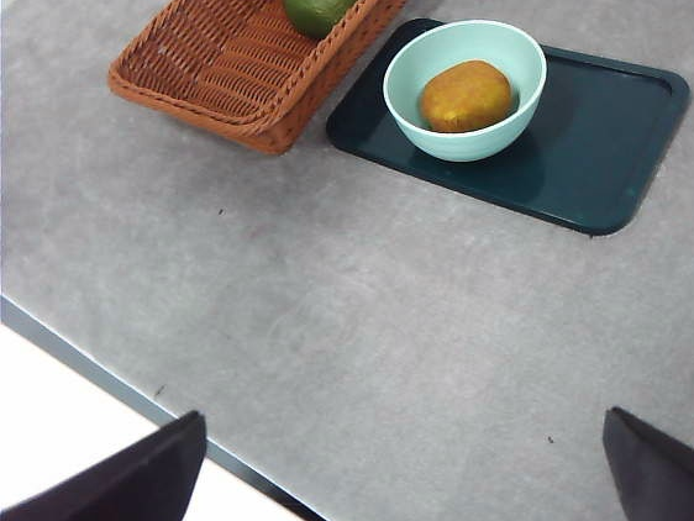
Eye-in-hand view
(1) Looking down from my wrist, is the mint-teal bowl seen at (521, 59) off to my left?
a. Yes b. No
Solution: b. No
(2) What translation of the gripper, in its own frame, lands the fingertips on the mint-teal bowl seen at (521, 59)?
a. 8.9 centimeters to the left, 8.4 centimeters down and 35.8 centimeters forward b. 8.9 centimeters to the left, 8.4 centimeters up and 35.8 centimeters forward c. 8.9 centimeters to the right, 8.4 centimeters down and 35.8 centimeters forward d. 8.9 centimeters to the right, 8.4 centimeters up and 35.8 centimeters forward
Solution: d. 8.9 centimeters to the right, 8.4 centimeters up and 35.8 centimeters forward
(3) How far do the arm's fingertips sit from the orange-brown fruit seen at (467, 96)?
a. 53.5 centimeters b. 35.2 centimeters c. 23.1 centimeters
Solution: b. 35.2 centimeters
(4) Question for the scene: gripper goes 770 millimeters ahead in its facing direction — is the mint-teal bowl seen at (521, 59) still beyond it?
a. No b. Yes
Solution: a. No
